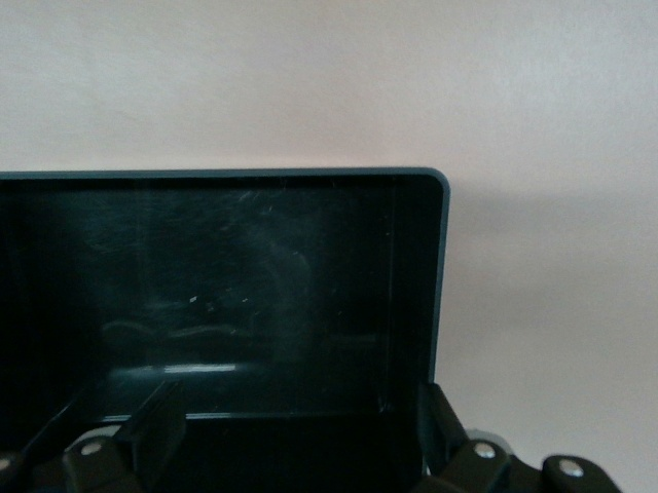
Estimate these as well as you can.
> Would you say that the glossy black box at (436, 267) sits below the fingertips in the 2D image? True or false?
False
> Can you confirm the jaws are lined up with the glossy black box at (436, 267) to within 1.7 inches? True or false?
False
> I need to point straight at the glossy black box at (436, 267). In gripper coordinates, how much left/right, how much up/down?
Right: 2.8 inches, up: 1.6 inches
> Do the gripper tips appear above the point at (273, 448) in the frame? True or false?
True
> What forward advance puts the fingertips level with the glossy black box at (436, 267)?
Approx. 2.6 inches
